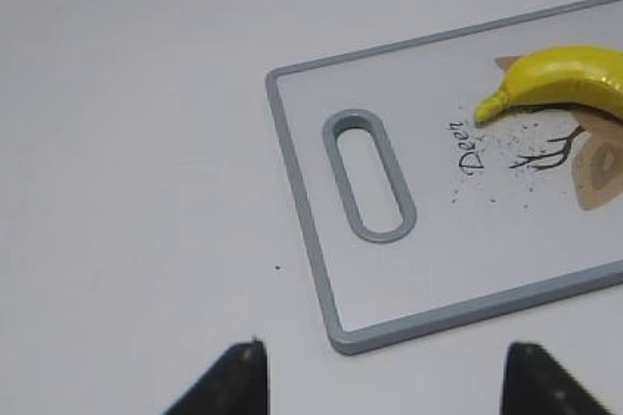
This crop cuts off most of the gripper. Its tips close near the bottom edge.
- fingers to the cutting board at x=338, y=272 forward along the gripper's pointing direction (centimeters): 26.1
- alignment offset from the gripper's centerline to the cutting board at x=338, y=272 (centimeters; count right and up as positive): -2.2, -10.2
